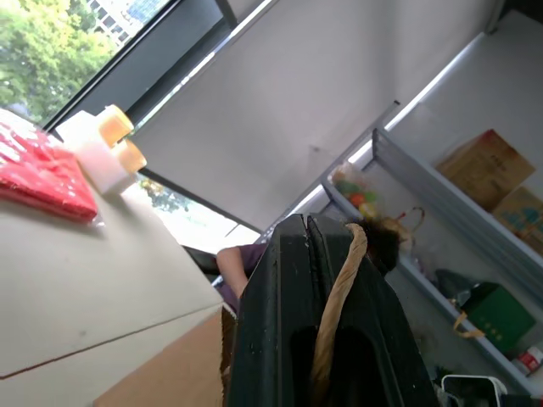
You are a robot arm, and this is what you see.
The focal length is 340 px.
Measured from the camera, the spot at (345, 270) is 2.6in away.
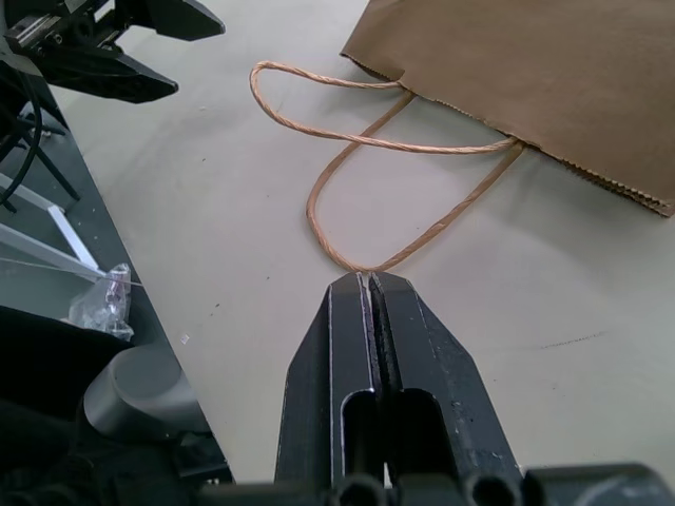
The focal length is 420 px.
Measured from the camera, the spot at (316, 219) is 8.3in away.
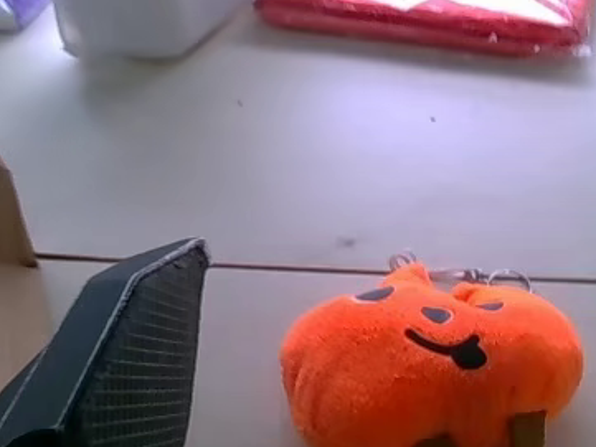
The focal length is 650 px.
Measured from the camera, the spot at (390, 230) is 11.2in away.
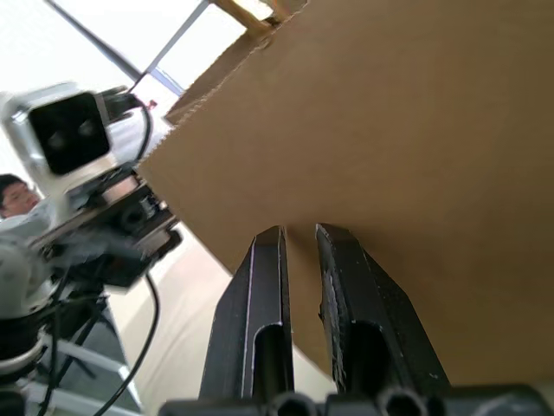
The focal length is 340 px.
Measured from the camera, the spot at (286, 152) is 3.8in away.
